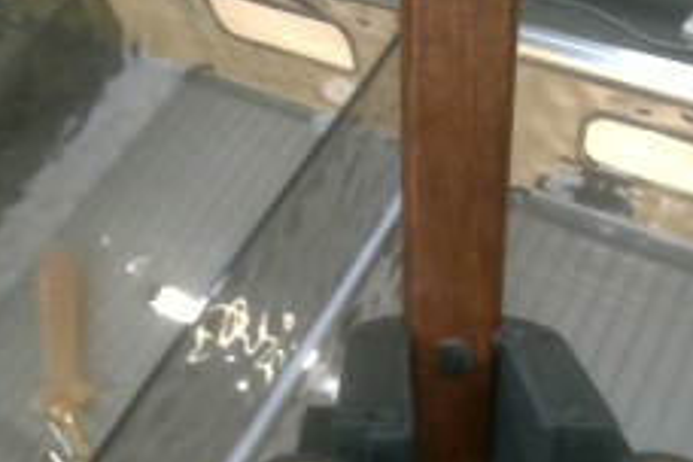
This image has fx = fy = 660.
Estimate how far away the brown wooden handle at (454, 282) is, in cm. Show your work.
Real size ≈ 1.2 cm
Edges: (405, 282), (503, 282)
Size in pixels = 503 − 405 = 98 px
Depth = focal length × real size / size in pixels = 660 × 1.2 / 98 = 8.1 cm
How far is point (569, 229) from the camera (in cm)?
29.1
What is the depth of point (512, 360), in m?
0.080
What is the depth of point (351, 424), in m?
0.071
